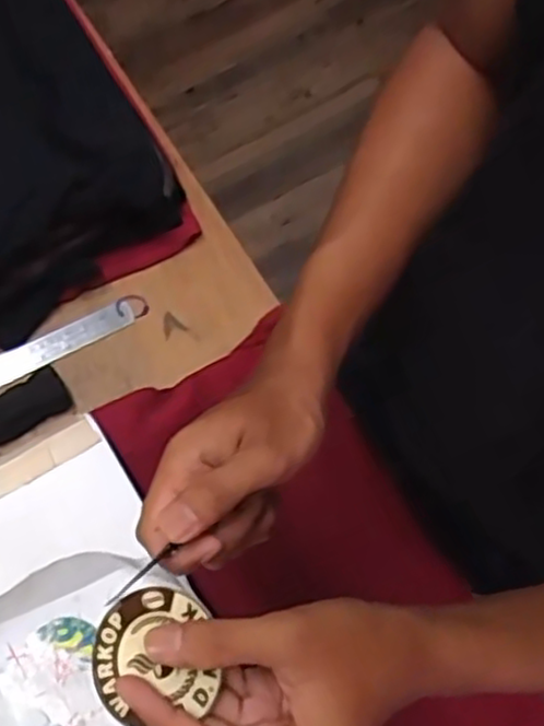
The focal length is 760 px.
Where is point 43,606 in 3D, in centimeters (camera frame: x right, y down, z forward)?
(-17.1, 18.1, 54.1)

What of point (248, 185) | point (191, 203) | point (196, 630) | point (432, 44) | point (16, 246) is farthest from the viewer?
point (248, 185)

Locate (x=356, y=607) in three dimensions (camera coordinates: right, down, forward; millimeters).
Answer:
(38, 113, 350)

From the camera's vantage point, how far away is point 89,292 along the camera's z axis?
0.800 meters

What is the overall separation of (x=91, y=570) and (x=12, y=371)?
288 mm

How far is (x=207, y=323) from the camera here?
0.803 metres

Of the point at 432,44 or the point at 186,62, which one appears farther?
the point at 186,62

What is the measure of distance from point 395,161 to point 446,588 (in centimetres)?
57.3

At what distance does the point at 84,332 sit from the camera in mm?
787

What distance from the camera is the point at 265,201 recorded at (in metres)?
1.759

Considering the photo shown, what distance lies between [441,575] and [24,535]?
1.683ft

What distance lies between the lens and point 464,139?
0.459 metres

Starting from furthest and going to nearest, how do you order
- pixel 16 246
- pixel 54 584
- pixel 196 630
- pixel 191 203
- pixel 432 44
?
pixel 191 203
pixel 16 246
pixel 54 584
pixel 432 44
pixel 196 630

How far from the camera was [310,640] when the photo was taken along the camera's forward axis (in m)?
0.330

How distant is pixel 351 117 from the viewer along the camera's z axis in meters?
1.856

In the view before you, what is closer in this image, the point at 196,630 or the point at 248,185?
the point at 196,630

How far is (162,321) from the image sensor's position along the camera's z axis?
79.8cm

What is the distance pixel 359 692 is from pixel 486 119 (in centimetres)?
32.2

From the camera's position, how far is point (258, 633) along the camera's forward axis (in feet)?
1.075

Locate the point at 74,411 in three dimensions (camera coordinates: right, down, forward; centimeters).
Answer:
(-20.2, 5.0, 76.0)

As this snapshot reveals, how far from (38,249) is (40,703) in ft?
1.376

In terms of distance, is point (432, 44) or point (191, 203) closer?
point (432, 44)

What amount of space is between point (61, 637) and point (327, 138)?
1517 millimetres
